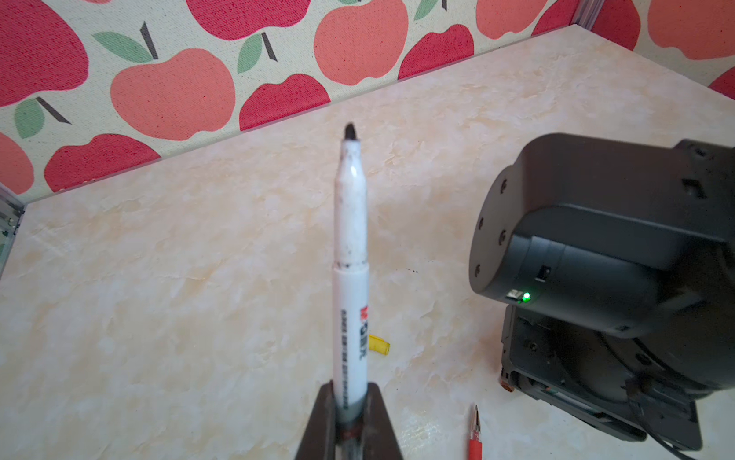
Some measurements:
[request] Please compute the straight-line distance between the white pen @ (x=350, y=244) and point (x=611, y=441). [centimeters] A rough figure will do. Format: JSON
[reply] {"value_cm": 32}
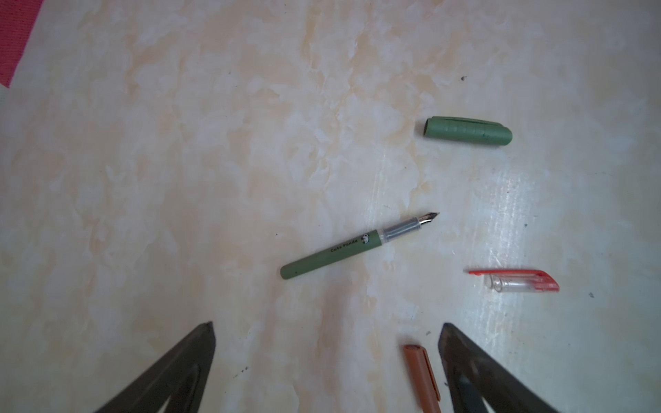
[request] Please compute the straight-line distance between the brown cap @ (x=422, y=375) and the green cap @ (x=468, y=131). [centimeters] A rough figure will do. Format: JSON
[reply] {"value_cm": 16}
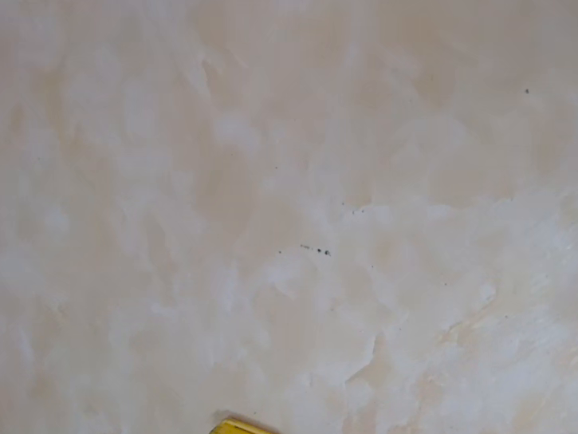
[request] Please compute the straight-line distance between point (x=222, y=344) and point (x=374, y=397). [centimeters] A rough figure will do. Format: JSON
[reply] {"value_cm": 8}
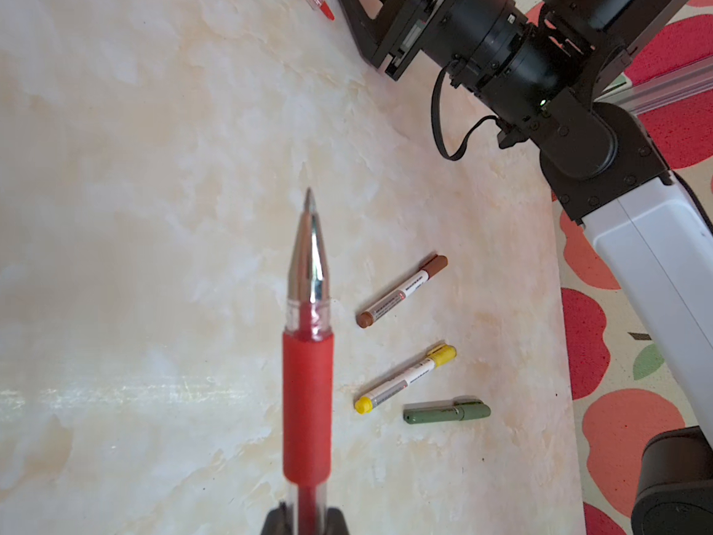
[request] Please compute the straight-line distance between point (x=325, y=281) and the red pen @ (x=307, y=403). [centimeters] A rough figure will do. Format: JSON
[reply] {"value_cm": 2}
